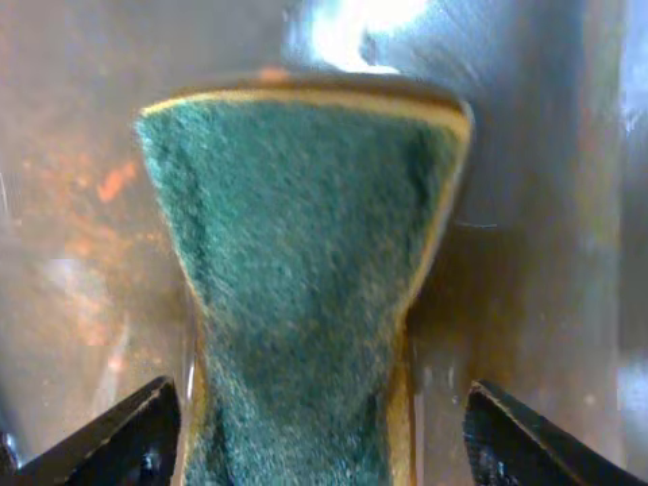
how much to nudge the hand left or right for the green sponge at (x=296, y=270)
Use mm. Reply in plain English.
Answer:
Best guess: 5 mm left.
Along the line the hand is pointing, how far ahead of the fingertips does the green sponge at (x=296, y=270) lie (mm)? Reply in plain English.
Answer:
6 mm along the approach axis.
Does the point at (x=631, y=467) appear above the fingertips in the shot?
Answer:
No.
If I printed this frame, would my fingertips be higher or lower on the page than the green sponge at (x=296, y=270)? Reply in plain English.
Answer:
The fingertips are lower in the frame.
